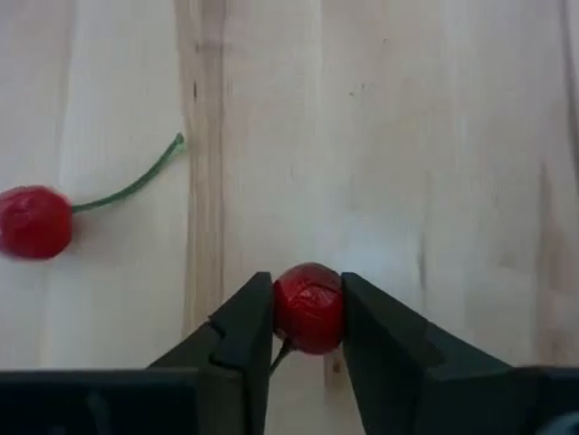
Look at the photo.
distance from camera to point 259,163? Tell me briefly.
The depth is 5.1 inches.
dist point 100,315 to point 512,372? Tell me briefly.
Around 4.5 inches, point to point.
camera to the thin green stem at 127,186 distance pls
Tell me briefly.
Estimated at 5.0 inches.
What's the camera depth reading for point 512,372? Tell me briefly.
The depth is 1.6 inches.
Report the depth value at point 140,250. Tell me briefly.
Somewhere near 4.9 inches.
